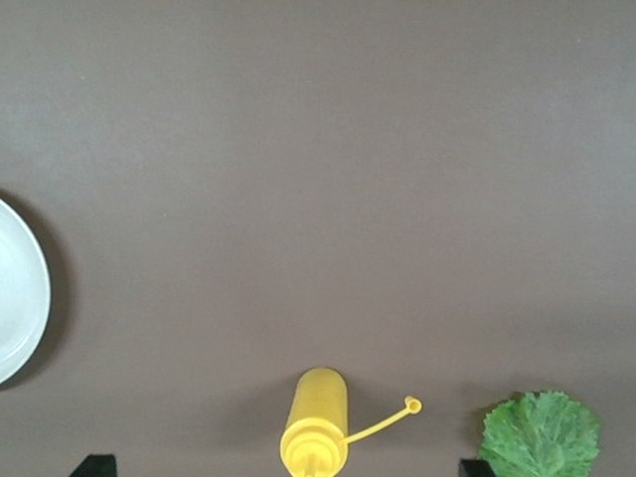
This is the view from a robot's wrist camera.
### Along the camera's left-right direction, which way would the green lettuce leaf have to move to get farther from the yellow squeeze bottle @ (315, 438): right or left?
right

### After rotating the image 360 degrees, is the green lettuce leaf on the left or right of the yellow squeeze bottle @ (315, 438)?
right

